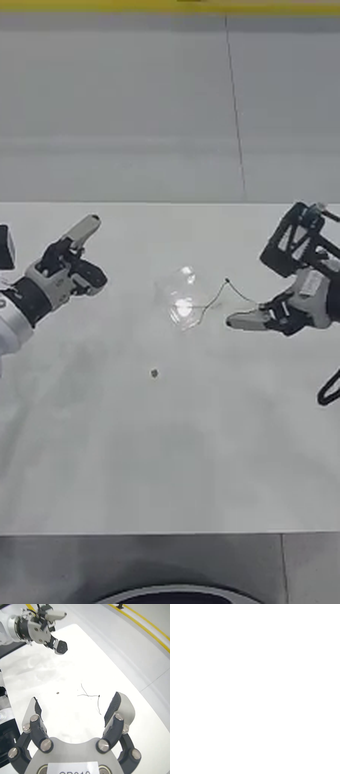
Compute the norm of the vector from the smooth white table seen at column 57, row 668 to the point at column 153, row 615. Tell me briefly. Answer: Estimated: 1825 millimetres.
In this picture, how far from the camera is the point at column 153, row 615? Tell me briefly. Answer: That's 1177 millimetres.
I'd like the distance from the camera to the point at column 95, row 662. Tell me briefly. Answer: Maybe 451 millimetres.
Is the smooth white table seen at column 57, row 668 less than 600 millimetres from the camera? Reply YES or NO. Answer: YES
